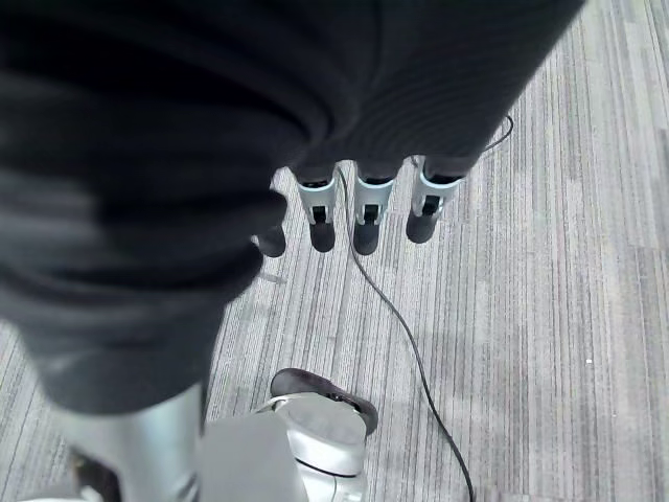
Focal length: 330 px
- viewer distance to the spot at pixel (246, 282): 7 centimetres
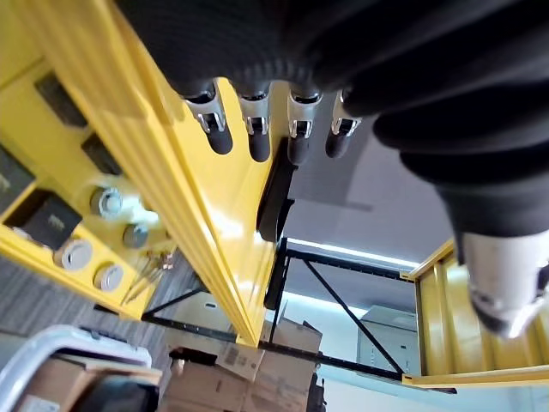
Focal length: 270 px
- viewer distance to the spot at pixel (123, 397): 41 centimetres
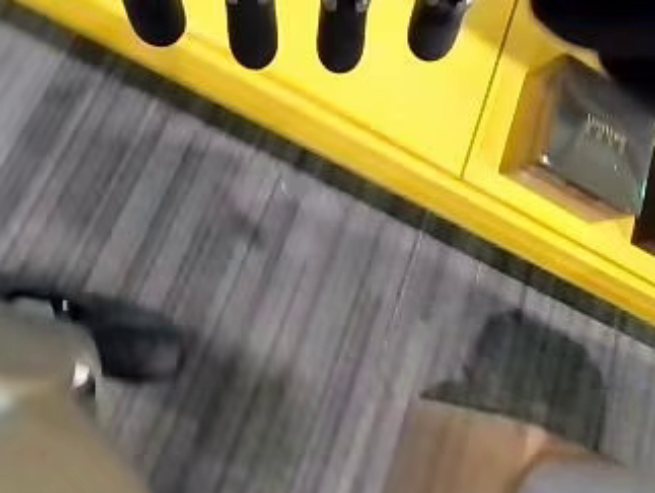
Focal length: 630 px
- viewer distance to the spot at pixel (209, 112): 61 centimetres
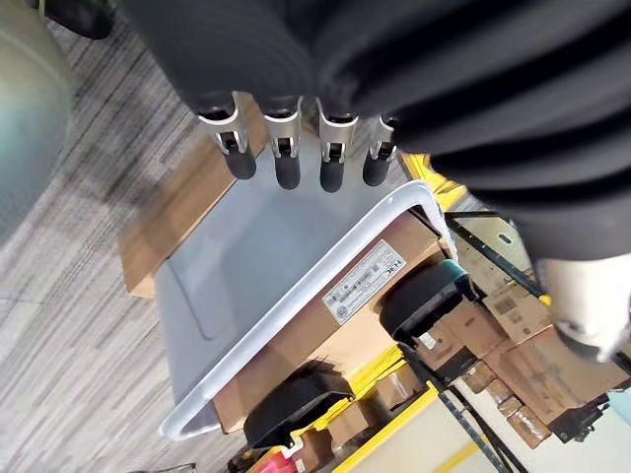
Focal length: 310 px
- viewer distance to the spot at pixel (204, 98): 8 centimetres
